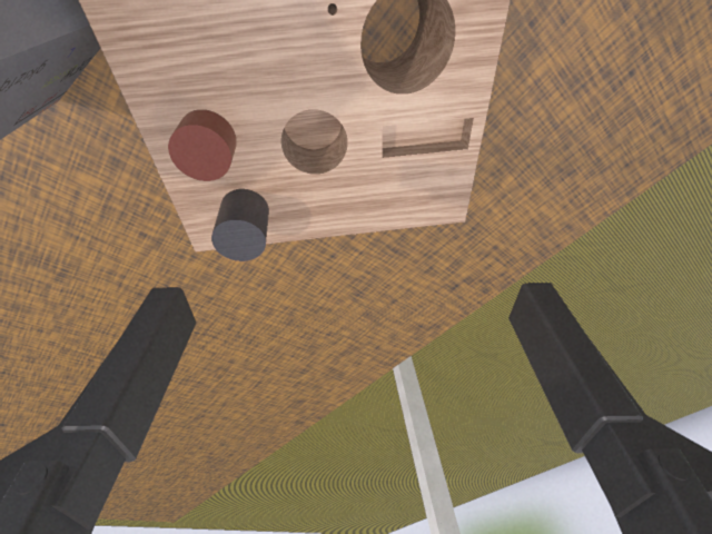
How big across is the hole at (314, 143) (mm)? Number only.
37
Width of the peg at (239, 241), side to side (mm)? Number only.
29
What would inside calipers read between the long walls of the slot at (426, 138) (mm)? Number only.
19
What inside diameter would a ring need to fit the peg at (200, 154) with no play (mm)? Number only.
29
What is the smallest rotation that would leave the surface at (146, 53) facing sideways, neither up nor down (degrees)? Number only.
90
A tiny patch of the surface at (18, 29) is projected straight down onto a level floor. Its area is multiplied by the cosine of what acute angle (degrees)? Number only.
90
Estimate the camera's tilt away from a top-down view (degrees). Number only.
43
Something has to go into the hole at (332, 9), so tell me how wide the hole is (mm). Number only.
4
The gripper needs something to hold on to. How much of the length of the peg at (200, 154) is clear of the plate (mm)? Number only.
21
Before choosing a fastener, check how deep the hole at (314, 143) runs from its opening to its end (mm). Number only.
35
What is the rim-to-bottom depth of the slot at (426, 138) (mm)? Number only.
13
